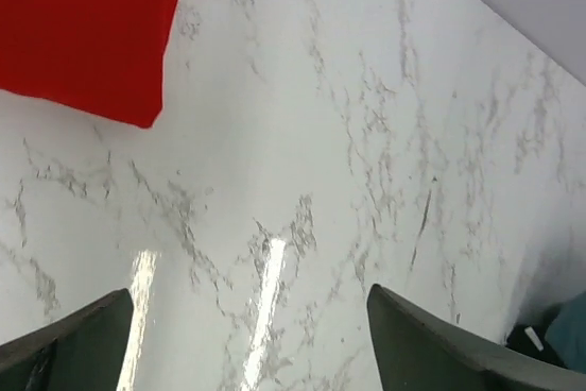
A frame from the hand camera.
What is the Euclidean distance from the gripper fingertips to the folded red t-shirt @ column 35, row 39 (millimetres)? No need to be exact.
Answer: 182mm
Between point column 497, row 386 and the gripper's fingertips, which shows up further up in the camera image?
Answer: the gripper's fingertips
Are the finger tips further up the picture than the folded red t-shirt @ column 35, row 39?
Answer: no
